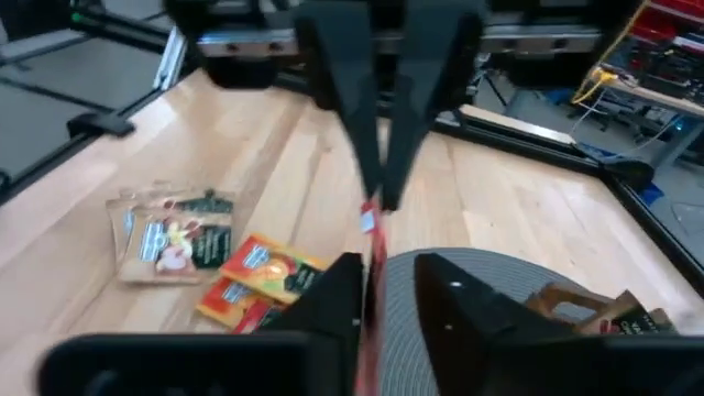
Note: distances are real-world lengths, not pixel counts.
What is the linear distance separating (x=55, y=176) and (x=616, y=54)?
111.26 inches

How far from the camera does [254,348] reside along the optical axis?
0.04 metres

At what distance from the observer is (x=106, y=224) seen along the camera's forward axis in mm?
294

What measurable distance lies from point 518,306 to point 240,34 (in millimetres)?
155

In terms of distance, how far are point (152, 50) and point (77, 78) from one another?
196.4 cm

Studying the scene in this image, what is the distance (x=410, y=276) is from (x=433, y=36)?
24.6 cm

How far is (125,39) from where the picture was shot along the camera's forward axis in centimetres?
56.9

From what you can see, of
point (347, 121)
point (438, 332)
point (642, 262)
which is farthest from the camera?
point (642, 262)

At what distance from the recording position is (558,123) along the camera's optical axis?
3208 millimetres

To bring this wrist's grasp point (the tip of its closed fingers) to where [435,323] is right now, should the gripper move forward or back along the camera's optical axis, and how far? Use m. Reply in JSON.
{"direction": "back", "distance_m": 0.023}

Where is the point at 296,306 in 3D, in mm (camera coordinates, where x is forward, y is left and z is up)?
(69, 11, -21)

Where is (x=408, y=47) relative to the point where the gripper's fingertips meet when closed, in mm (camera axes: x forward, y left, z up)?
(20, -10, 74)

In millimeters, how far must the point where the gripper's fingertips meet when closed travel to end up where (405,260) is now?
247

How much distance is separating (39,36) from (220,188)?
2748mm

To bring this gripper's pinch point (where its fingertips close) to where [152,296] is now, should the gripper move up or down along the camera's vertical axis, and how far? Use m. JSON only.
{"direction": "down", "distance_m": 0.052}

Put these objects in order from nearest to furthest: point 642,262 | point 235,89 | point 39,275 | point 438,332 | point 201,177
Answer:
point 438,332
point 235,89
point 39,275
point 201,177
point 642,262

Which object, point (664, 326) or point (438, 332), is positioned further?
point (664, 326)

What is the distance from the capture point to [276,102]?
1.790ft

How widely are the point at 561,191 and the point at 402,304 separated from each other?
38.9 centimetres

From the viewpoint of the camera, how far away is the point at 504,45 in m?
0.15

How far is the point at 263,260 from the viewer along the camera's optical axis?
29.3 centimetres

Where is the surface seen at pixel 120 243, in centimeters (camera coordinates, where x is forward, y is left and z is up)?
(27.6, 18.2, -3.5)

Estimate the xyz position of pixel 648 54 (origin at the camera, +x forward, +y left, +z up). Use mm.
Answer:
(2137, -1794, 881)

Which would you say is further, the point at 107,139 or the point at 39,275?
the point at 107,139

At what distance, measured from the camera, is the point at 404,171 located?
4.92 inches

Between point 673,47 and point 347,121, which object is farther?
point 673,47

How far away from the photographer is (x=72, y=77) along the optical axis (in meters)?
2.01
